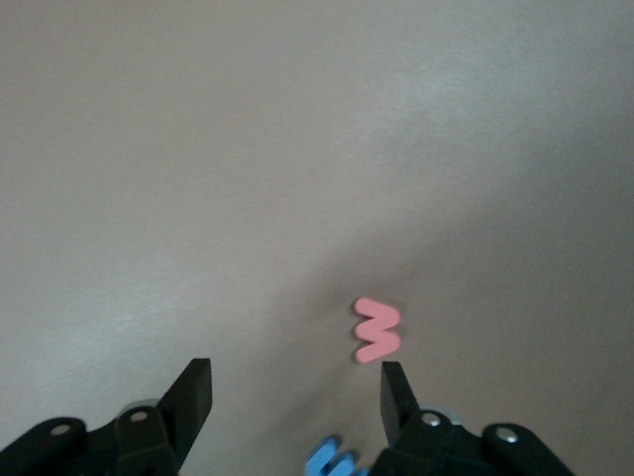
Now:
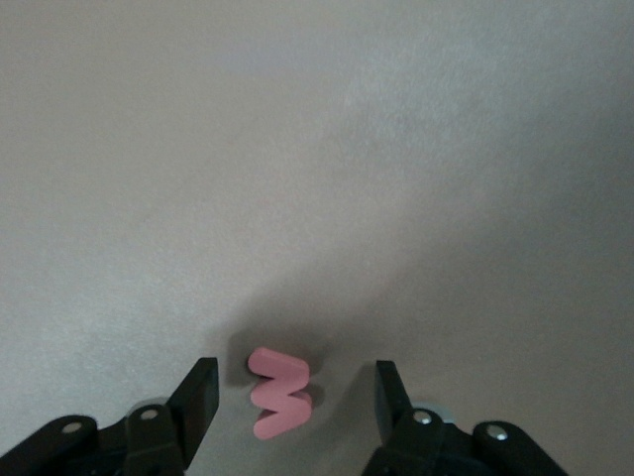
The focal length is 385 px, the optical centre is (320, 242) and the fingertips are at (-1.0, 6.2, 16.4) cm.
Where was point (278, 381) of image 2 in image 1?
[376, 320]
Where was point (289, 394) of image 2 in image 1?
[384, 329]
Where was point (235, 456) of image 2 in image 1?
[339, 377]
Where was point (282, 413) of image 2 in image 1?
[379, 343]
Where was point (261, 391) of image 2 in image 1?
[363, 327]
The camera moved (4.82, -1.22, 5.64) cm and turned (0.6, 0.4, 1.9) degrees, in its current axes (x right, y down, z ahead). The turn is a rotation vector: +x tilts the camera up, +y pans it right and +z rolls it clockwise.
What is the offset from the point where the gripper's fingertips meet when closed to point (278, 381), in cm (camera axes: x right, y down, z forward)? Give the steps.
Match in image 1: (376, 320)
Lens distortion: small
With the camera's turn undone = (376, 320) rotated by (-0.6, -0.4, -1.9) degrees = (376, 322)
Parallax in x = 376 − 278 = 98 px
Pixels from centre = 376 − 320 = 56 px
Depth = (focal length × move right − pixels from centre × move ahead) ÷ parallax = (385 × 4.82 − 56 × 5.64) ÷ 98 = (1855.7 − 315.84) ÷ 98 = 1539.86 ÷ 98 = 15.7 cm
Right of the camera = (x − centre x) × depth ÷ focal length = (278 − 320) × 15.7 ÷ 385 = -1.7 cm
Down from the camera = (y − centre y) × depth ÷ focal length = (381 − 242) × 15.7 ÷ 385 = 5.7 cm
Offset = (right, down, depth) − fingertips = (-1.7, 5.7, 15.7) − (-1.0, 6.2, 16.4) = (-0.7, -0.5, -0.7) cm
Between the fingers? yes
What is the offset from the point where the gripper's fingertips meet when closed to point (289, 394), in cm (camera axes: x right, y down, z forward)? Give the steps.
Match in image 1: (384, 329)
Lens distortion: small
With the camera's turn undone = (384, 329) rotated by (-0.6, -0.4, -1.9) degrees = (384, 331)
Parallax in x = 384 − 289 = 95 px
Pixels from centre = 384 − 320 = 64 px
Depth = (focal length × move right − pixels from centre × move ahead) ÷ parallax = (385 × 4.82 − 64 × 5.64) ÷ 95 = (1855.7 − 360.96) ÷ 95 = 1494.74 ÷ 95 = 15.7 cm
Right of the camera = (x − centre x) × depth ÷ focal length = (289 − 320) × 15.7 ÷ 385 = -1.3 cm
Down from the camera = (y − centre y) × depth ÷ focal length = (394 − 242) × 15.7 ÷ 385 = 6.2 cm
Offset = (right, down, depth) − fingertips = (-1.3, 6.2, 15.7) − (-1.0, 6.2, 16.4) = (-0.3, 0.0, -0.7) cm
Between the fingers? yes
